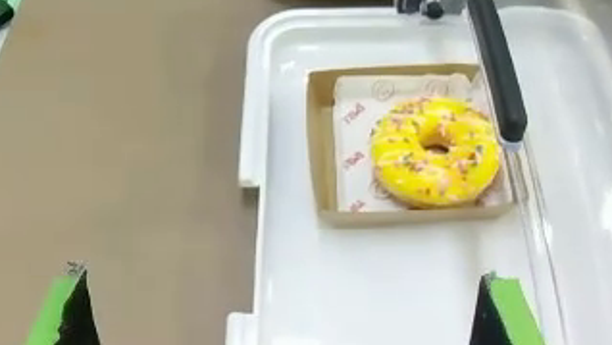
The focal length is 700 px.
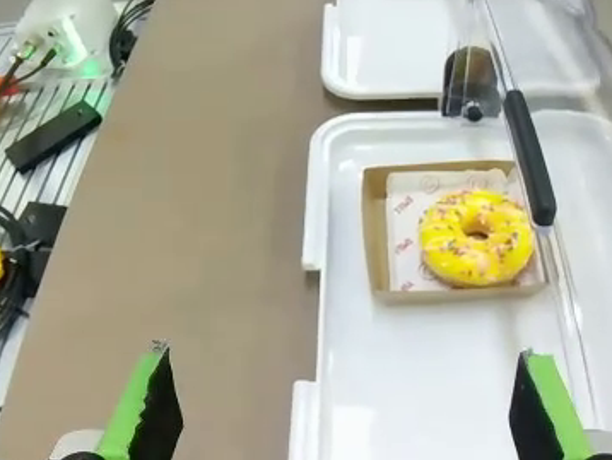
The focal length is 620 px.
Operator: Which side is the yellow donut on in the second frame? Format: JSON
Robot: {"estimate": "right"}
